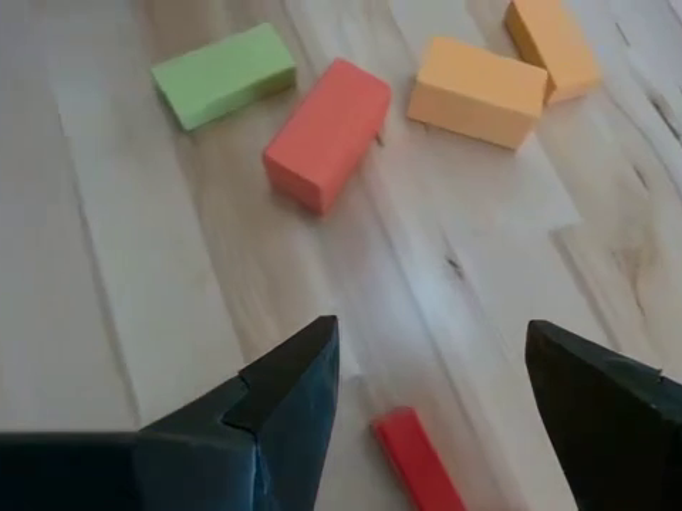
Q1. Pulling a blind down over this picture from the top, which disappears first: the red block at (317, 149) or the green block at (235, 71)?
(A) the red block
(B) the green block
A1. B

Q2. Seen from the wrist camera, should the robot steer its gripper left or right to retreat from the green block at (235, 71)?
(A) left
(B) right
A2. B

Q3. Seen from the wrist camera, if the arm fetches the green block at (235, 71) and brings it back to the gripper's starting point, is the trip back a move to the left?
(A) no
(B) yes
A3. A

